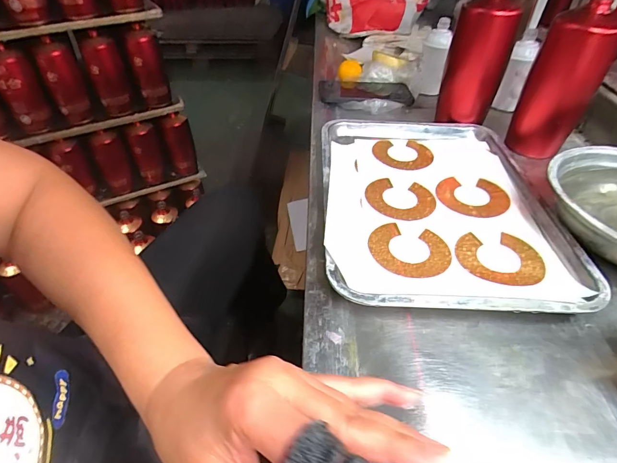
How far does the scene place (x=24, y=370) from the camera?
22.0 cm

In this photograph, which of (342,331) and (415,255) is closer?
(342,331)

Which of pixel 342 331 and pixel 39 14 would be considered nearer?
pixel 342 331

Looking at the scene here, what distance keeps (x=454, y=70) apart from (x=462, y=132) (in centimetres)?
9.2

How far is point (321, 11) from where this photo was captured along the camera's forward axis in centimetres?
115.5

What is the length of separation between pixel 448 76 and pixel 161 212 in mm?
834

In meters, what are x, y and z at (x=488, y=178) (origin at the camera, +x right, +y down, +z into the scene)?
(0.235, -0.069, 0.505)

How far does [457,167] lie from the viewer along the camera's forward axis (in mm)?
518

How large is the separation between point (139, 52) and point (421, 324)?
931mm

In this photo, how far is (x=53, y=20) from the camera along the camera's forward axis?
82.3cm

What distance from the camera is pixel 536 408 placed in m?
0.29

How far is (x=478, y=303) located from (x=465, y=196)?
18.6 centimetres

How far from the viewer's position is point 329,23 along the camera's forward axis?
100.6 cm

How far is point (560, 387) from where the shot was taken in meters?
0.30

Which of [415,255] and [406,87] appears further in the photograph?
[406,87]

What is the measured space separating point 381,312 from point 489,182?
26.3cm

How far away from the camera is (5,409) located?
0.647 feet

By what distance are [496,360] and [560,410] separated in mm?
52

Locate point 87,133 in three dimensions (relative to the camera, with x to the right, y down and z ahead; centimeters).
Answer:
(-59.2, -26.2, 100.9)

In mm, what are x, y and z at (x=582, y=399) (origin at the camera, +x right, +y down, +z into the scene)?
(210, 129, 294)

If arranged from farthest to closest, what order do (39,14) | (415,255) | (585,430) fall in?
(39,14) > (415,255) > (585,430)

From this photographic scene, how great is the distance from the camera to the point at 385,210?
451mm

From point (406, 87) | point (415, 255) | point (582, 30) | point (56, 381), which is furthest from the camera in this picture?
point (406, 87)
